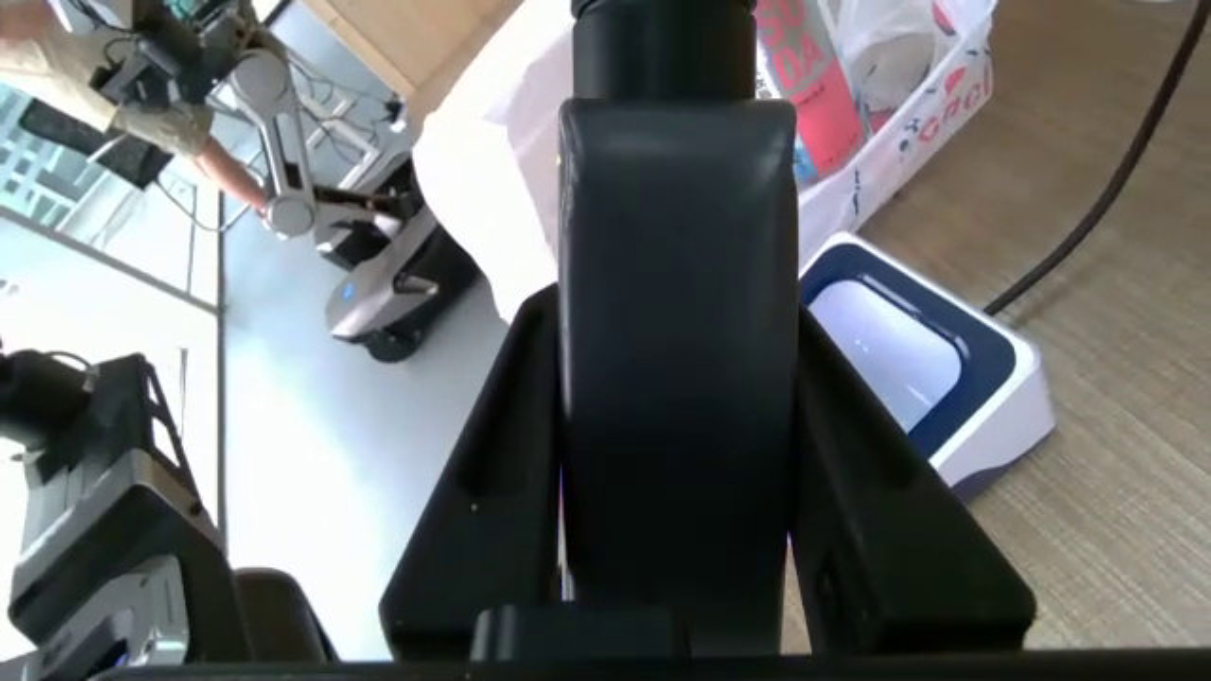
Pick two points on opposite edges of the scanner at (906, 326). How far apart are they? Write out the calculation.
True size ≈ 11.2 cm
Endpoints: (826, 242), (1027, 453)
Size in the image = √((1027 - 826)² + (453 - 242)²) = 291 px
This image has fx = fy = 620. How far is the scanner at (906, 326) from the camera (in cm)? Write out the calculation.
Depth = focal length · true size / size in the image = 620 · 11.2 / 291 = 23.9 cm
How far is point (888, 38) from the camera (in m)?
0.38
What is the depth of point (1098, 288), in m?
0.26
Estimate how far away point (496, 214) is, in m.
0.33
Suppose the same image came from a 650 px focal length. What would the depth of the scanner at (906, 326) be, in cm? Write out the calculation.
Depth = focal length · true size / size in the image = 650 · 11.2 / 291 = 25.0 cm
